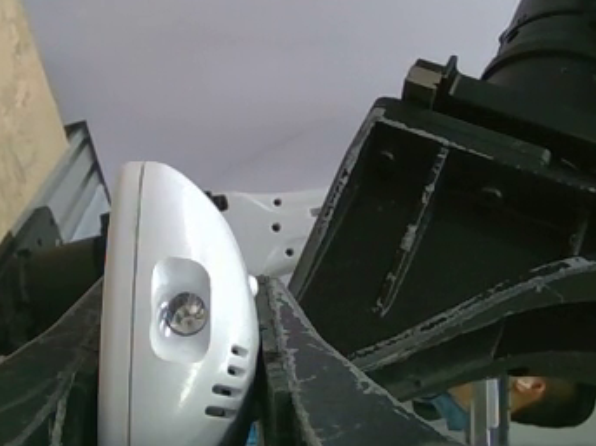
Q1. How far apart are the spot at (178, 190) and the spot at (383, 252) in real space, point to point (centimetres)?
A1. 11.2

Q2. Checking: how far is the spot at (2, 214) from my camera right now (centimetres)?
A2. 51.3

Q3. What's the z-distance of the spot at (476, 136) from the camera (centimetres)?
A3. 20.5

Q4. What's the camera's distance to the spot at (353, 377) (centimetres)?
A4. 9.5

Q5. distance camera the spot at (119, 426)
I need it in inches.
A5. 3.3

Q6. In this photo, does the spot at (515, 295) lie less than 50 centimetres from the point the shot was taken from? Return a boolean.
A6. True

